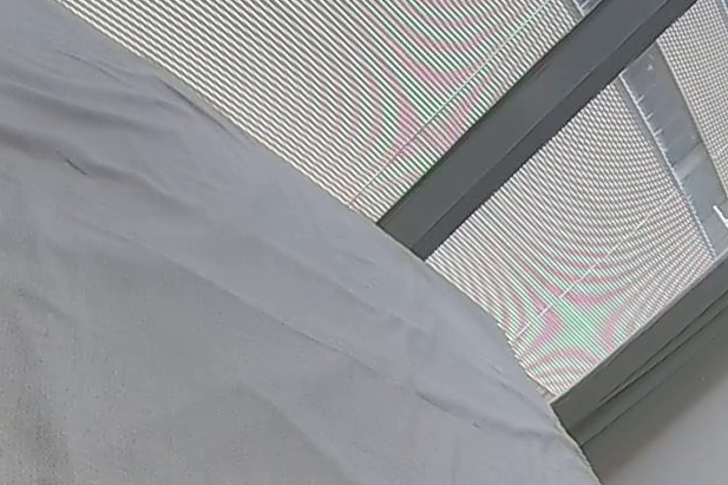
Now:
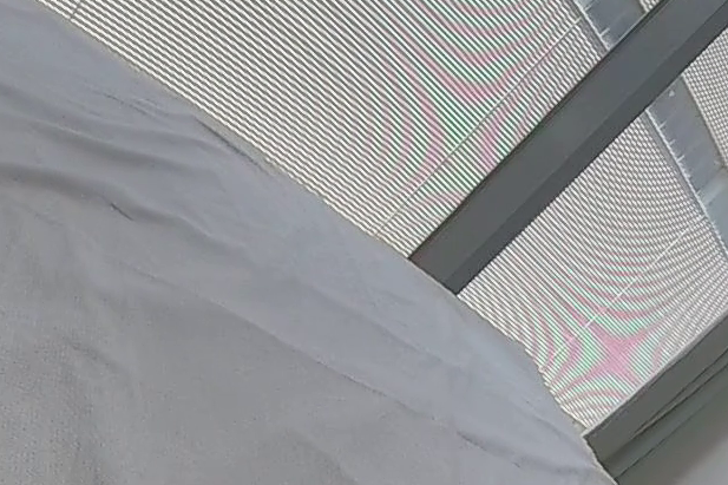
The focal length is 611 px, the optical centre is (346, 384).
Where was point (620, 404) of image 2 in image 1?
[586, 371]
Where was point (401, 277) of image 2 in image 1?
[365, 240]
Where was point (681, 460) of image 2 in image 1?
[646, 429]
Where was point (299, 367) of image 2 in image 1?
[253, 323]
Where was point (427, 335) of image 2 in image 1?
[390, 297]
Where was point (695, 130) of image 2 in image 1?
[673, 104]
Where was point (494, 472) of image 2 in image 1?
[452, 432]
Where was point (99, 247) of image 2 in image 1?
[53, 201]
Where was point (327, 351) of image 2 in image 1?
[283, 308]
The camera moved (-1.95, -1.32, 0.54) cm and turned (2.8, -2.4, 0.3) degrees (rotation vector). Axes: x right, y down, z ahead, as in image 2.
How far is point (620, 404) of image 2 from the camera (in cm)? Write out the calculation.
In image 1: (586, 371)
Lens distortion: too large to triangulate
Depth by eye ~ 203.4 cm
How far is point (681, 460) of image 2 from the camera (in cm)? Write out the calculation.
In image 1: (646, 429)
Lens distortion: too large to triangulate
Depth by eye ~ 195.0 cm
